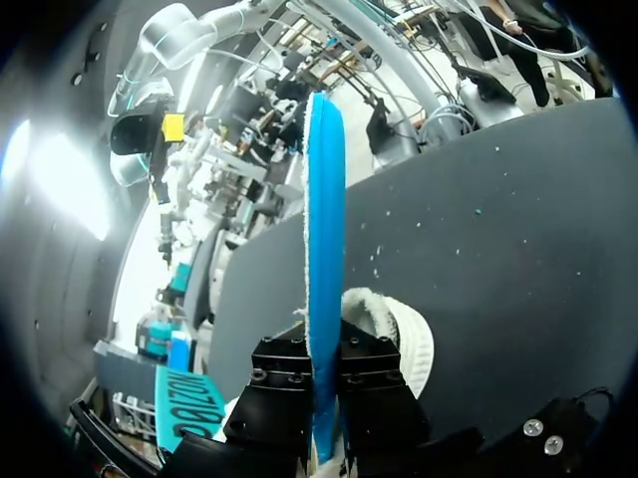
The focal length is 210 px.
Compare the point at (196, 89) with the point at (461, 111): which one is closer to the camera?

The point at (461, 111)

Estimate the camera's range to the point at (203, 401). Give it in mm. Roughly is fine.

278 mm

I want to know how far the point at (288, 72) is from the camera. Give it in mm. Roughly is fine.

3153 mm

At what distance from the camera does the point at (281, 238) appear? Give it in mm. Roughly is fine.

364 mm

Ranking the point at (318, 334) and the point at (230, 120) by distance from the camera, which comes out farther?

The point at (230, 120)

